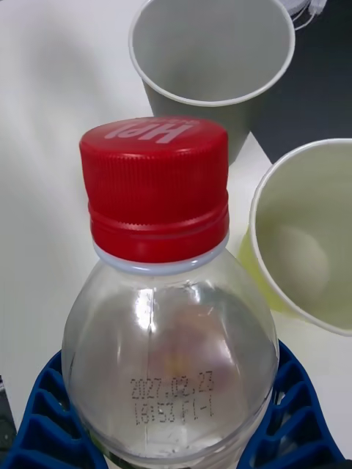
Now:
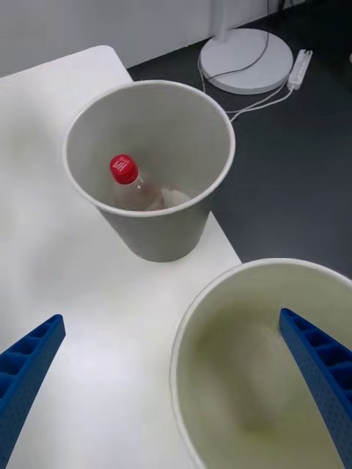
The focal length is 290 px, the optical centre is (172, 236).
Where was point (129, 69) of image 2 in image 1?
out of view
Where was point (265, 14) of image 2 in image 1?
out of view
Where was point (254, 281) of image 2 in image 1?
[311, 168]
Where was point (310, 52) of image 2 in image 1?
out of view
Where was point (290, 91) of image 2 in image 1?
[311, 16]
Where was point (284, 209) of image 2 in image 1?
hidden
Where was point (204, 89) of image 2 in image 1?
hidden
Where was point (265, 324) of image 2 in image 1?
[303, 226]
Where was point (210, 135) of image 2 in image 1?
[261, 40]
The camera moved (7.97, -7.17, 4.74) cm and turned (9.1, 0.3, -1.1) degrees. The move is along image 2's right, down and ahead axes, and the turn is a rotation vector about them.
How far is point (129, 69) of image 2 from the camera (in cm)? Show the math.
Same point in image 1: out of view, so can't triangulate
Depth by eye ≈ 188.2 cm
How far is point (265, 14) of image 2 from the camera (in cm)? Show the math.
Same point in image 1: out of view, so can't triangulate
Depth by eye ≈ 214.9 cm
